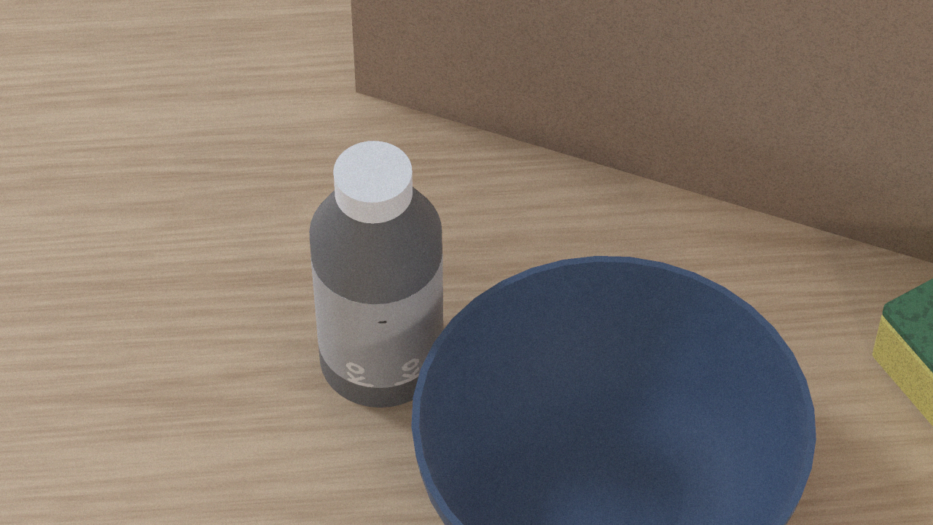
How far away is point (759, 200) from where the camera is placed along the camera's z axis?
1063 mm

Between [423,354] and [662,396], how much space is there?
10.0 centimetres

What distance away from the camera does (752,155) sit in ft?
3.42

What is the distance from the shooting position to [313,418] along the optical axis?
1.00m

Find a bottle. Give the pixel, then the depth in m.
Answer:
[376, 277], 0.936 m

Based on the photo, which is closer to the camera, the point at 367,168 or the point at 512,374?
the point at 367,168

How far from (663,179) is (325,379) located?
18.0cm

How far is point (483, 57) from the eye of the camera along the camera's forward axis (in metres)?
1.06

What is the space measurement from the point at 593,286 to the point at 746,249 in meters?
0.10

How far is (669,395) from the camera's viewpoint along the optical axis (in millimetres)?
997

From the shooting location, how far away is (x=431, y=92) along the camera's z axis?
3.574 ft

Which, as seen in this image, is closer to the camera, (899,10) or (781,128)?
(899,10)

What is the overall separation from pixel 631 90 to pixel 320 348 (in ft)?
0.57

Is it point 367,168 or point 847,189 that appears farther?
point 847,189

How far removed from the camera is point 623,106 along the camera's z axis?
1047mm

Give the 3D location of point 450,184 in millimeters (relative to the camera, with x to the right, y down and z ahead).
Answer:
(-7, -35, 1078)

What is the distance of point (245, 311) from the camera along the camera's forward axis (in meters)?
1.04

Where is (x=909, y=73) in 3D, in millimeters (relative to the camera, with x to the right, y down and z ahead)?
(177, -75, 966)
